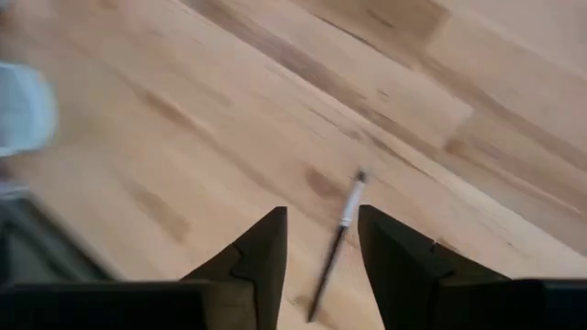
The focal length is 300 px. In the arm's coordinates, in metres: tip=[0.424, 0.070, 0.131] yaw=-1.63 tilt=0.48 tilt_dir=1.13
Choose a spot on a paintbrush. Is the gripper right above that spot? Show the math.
Paintbrush: at (335, 247)
Spot straight below the gripper: (389, 160)
Gap right in the picture ≈ -0.039 m
Gap up in the picture ≈ -0.077 m
Picture right, in the arm's axes = (cos(yaw), sin(yaw)) = (cos(-1.63), sin(-1.63)) = (-0.059, -0.998)
Picture up, in the arm's axes = (-sin(yaw), cos(yaw)) = (0.998, -0.059)
Move = gap right · picture right + gap up · picture up = -0.039 · (-0.059, -0.998) + (-0.077) · (0.998, -0.059) = (-0.075, 0.043) m
New position = tip + move = (0.424, 0.070) + (-0.075, 0.043) = (0.349, 0.113) m
Length of the move = √((-0.075)² + 0.043²) = 0.086 m
Lined up (within 0.02 m)? 0.086 ≥ 0.02, so no
